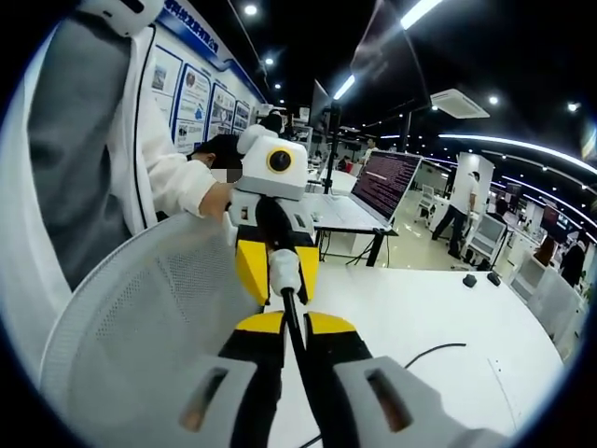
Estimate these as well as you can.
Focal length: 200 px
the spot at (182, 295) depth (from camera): 0.216 meters.
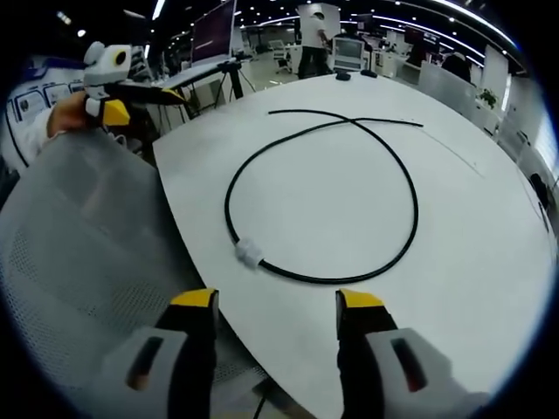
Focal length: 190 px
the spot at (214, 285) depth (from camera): 0.183 meters.
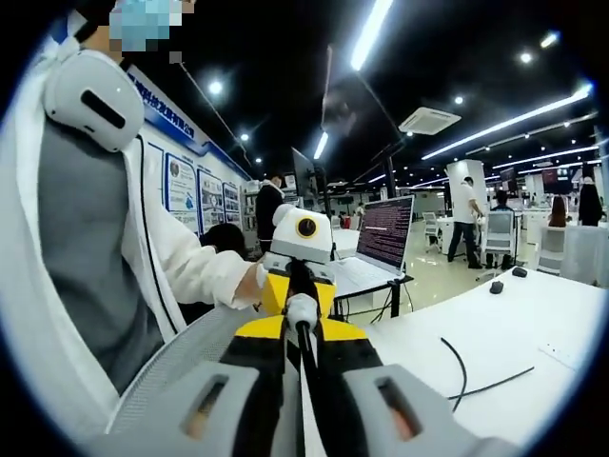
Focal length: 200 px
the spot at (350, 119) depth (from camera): 0.584 meters.
